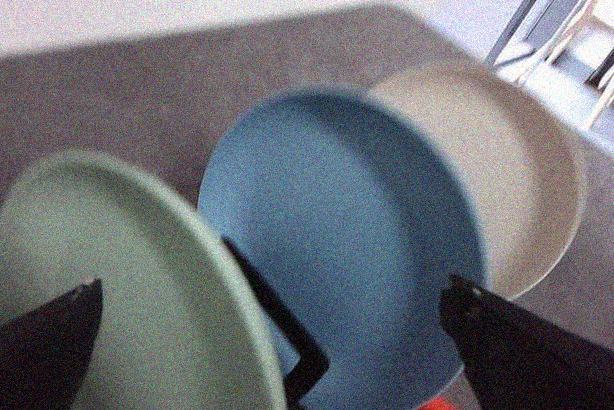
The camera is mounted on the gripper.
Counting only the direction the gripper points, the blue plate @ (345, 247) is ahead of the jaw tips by 17.3 cm.
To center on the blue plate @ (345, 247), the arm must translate right.
